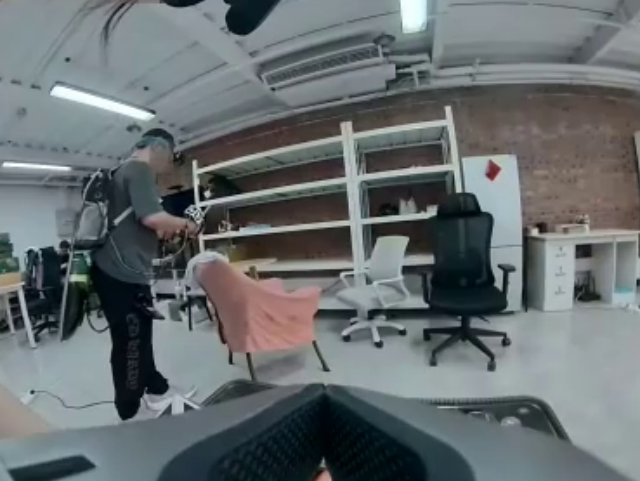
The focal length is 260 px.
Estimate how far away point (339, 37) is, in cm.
190.2
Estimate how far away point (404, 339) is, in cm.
193.9
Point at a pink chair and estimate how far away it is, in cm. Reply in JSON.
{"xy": [266, 303], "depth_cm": 130.4}
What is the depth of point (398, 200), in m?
2.67
